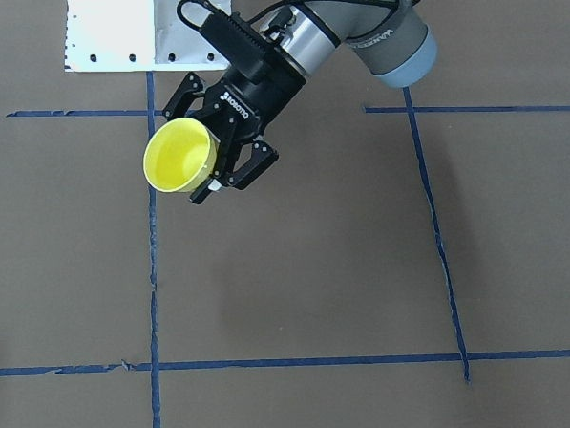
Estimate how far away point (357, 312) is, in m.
0.880
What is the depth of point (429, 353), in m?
0.857
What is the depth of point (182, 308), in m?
0.869
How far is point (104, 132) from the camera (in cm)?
97.5
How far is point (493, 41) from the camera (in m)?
1.081
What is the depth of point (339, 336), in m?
0.861
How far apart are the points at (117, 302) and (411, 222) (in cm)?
43.0
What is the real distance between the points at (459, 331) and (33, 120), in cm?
67.4
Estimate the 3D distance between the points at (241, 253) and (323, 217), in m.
0.132
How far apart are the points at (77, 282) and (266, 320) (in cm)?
25.6
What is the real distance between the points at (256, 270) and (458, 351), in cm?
28.4
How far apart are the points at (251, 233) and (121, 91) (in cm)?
31.1
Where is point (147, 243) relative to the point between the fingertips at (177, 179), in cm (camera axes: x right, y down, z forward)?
-4.6, 6.2, 16.0
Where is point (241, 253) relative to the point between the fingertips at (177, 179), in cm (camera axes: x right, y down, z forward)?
8.2, 7.6, 15.9
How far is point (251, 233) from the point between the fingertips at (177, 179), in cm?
20.2
